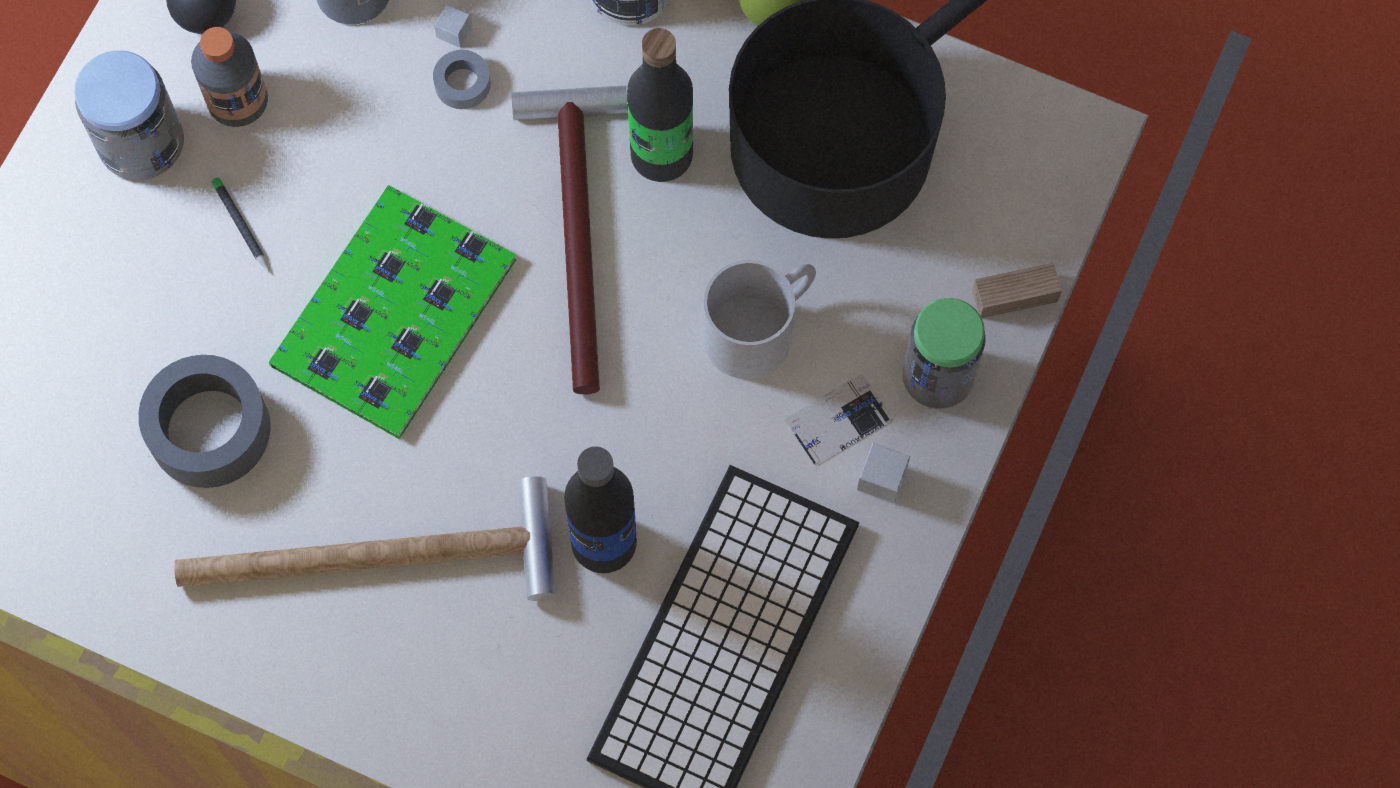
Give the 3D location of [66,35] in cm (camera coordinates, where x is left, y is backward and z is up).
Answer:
(77.9, -326.9, 44.1)

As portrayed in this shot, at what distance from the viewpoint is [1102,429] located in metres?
3.103

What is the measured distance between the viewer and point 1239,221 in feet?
10.469

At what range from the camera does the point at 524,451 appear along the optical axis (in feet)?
8.036

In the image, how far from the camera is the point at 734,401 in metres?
2.466

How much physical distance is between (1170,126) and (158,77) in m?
1.323

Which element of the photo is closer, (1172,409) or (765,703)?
(765,703)

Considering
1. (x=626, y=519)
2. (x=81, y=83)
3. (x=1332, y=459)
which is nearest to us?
(x=626, y=519)

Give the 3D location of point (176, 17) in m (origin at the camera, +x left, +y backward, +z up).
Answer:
(0.502, -2.549, 0.361)

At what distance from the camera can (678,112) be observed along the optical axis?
2409mm

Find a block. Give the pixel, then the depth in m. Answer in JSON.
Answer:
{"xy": [883, 473], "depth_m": 2.405}

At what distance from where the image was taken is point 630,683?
2.363m

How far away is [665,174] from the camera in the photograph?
2.524 meters

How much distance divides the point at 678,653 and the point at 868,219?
44.9cm

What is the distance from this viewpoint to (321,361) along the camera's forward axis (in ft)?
8.082

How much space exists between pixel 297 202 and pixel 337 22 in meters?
0.194

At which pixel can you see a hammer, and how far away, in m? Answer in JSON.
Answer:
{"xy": [575, 209], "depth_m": 2.502}

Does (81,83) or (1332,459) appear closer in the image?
(81,83)

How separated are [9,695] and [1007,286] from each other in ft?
3.175
